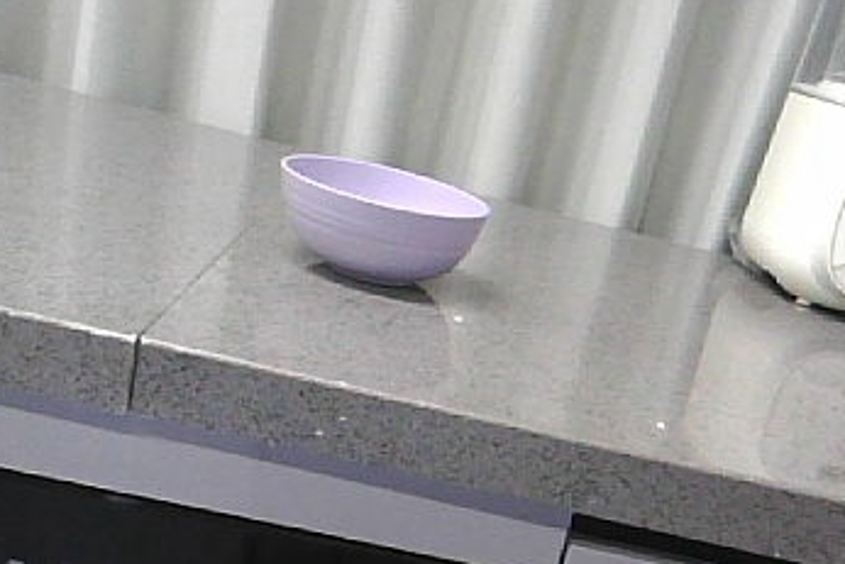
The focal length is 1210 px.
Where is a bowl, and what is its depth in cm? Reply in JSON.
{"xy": [391, 228], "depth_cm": 73.5}
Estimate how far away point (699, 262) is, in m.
1.150
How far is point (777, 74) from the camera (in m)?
1.180
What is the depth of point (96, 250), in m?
0.704
